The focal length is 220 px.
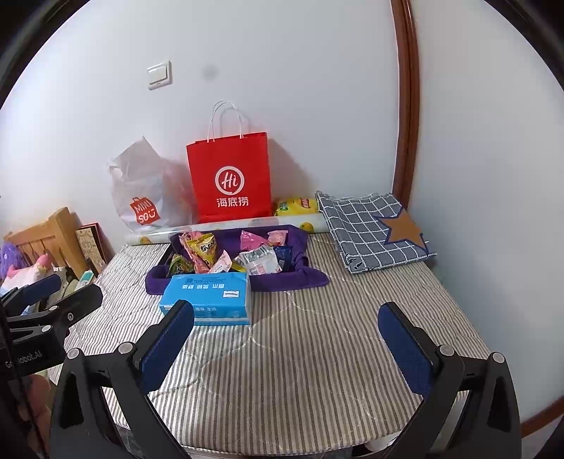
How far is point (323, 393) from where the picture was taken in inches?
9.55

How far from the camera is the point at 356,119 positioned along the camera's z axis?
23.22 inches

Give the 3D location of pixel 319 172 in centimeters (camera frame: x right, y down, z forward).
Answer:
(10.6, -22.3, 68.9)

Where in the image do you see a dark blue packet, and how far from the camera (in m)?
[284, 256], 0.449 m

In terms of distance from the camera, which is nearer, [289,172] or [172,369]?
[172,369]

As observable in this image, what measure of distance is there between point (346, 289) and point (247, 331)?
0.683 feet

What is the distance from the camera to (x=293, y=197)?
2.334 ft

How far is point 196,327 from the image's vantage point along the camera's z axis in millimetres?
338

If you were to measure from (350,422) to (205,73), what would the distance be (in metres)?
0.844

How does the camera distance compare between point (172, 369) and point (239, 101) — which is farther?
point (239, 101)

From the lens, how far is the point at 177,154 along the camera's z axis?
1.986ft

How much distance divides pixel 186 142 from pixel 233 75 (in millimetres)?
258

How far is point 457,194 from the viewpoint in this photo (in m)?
0.434

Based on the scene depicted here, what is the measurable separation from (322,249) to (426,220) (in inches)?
14.69

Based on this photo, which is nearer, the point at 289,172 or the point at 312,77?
the point at 312,77

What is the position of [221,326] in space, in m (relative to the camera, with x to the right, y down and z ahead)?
(-0.114, 0.148, 0.347)

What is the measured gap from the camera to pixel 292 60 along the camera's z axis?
0.475m

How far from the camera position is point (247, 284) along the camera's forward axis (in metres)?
0.375

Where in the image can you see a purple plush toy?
(11,258)
